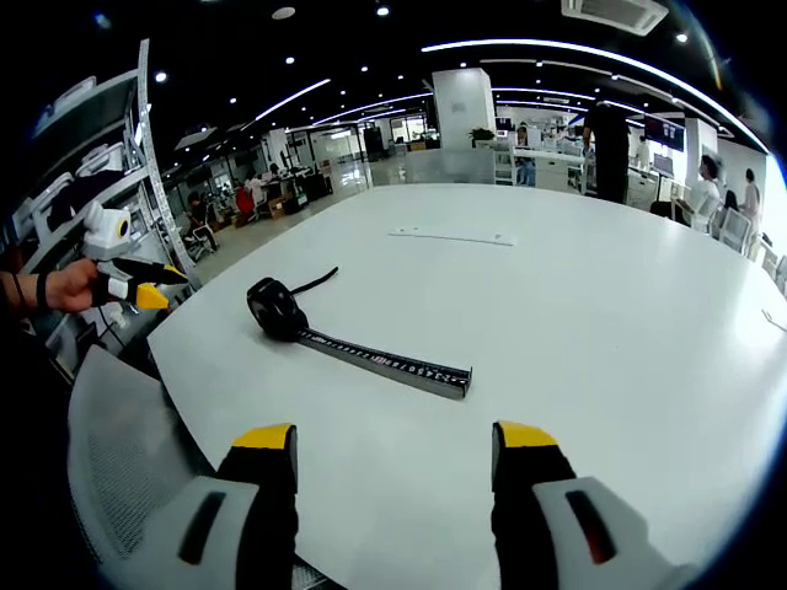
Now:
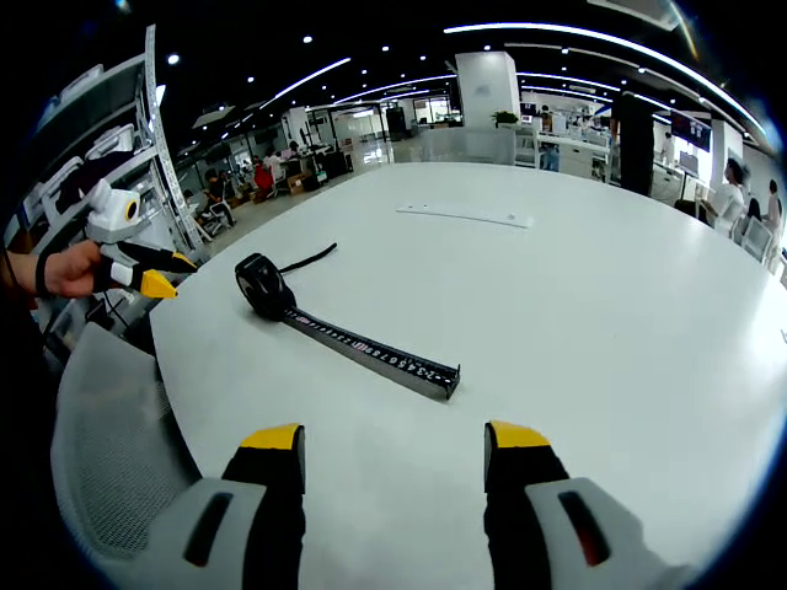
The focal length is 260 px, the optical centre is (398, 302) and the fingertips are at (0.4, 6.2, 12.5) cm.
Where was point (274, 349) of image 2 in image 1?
[289, 368]
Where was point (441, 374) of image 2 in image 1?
[456, 377]
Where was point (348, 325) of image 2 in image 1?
[362, 341]
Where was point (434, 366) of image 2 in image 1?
[449, 371]
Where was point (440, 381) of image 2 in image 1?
[457, 383]
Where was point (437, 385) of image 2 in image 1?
[454, 386]
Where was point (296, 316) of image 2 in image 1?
[312, 336]
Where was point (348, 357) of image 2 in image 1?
[369, 370]
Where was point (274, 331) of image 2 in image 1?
[288, 351]
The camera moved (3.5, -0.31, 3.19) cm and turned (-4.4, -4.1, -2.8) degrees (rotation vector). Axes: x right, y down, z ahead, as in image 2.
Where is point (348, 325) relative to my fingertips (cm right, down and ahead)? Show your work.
Match in image 1: (362, 341)
Lens distortion: small
With the camera's turn undone = (362, 341) rotated by (4.4, 4.1, 2.8) degrees = (380, 319)
Disparity in x = 380 - 348 = 32 px
Pixels from centre = 380 - 398 = -18 px
Depth = (focal length · move right - pixels from centre · move ahead) / disparity = (260 · 3.5 - (-18) · 3.19) / 32 = (910 - (-57.42)) / 32 = 967.42 / 32 = 30.2 cm
Right of the camera = (x - centre x) · depth / focal length = (348 - 398) · 30.2 / 260 = -5.8 cm
Down from the camera = (y - centre y) · depth / focal length = (325 - 302) · 30.2 / 260 = 2.7 cm
From the fingertips = (right, down, depth) - fingertips = (-5.8, 2.7, 30.2) - (0.4, 6.2, 12.5) = (-6.2, -3.5, 17.7) cm
Is that point where the fingertips would close? no
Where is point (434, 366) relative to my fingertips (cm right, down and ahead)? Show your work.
Match in image 1: (449, 371)
Lens distortion: small
With the camera's turn undone = (449, 371) rotated by (4.4, 4.1, 2.8) degrees = (465, 354)
Disparity in x = 465 - 434 = 31 px
Pixels from centre = 465 - 398 = 67 px
Depth = (focal length · move right - pixels from centre · move ahead) / disparity = (260 · 3.5 - 67 · 3.19) / 31 = (910 - 213.73) / 31 = 696.27 / 31 = 22.5 cm
Right of the camera ≈ 3.2 cm
Down from the camera ≈ 5.7 cm
From the fingertips = (right, down, depth) - fingertips = (3.2, 5.7, 22.5) - (0.4, 6.2, 12.5) = (2.8, -0.5, 10.0) cm
Is that point where the fingertips would close? no
